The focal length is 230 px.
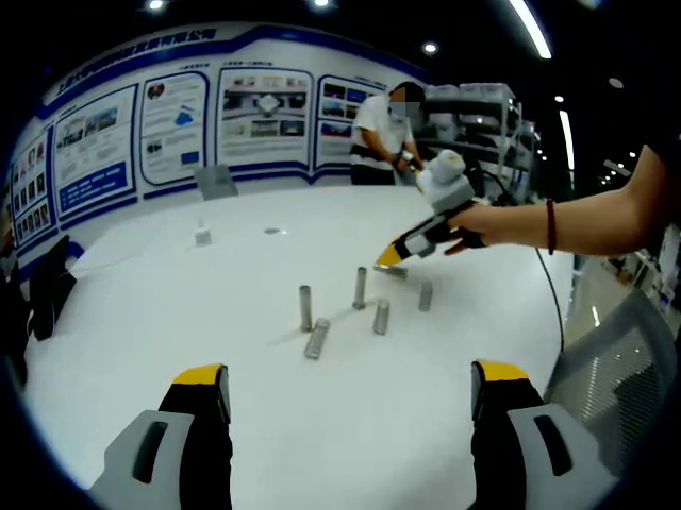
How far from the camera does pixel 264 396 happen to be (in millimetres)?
167

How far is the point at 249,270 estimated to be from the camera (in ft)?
1.193

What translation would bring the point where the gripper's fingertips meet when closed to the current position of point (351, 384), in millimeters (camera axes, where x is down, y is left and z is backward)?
(57, -2, -74)

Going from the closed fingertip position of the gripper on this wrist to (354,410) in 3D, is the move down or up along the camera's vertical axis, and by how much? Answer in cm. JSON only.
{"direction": "down", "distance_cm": 7.0}

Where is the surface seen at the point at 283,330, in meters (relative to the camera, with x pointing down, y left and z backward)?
(0.082, 0.073, -0.247)

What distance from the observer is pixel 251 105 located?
5.270 ft

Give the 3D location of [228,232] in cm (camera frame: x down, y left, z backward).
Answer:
(-7.4, 30.4, -52.4)

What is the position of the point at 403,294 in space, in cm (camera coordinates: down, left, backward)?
(5.1, -8.6, -32.7)

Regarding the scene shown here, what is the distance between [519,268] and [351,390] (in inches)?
19.57

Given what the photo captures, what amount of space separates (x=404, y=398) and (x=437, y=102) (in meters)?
3.044

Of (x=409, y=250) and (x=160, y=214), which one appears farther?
(x=160, y=214)

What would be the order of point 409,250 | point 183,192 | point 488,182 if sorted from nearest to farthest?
1. point 409,250
2. point 183,192
3. point 488,182

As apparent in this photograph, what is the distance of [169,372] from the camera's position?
162mm

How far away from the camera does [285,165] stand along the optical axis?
2.094 m

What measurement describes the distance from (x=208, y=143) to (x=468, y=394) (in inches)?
90.38

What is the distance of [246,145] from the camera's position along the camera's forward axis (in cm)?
177.7

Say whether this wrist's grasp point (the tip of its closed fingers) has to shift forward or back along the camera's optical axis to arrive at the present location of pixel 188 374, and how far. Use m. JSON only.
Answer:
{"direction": "back", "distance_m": 0.037}

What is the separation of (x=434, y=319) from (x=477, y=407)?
221 millimetres

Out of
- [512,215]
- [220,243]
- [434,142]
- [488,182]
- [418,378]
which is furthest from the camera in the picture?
[434,142]

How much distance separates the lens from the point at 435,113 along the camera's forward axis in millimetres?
2596

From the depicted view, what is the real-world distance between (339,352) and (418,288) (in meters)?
0.178

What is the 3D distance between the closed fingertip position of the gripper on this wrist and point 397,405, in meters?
0.097

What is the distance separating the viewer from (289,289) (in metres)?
0.324

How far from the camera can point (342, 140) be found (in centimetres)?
228.1

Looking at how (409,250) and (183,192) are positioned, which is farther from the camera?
(183,192)

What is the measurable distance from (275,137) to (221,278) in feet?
6.717
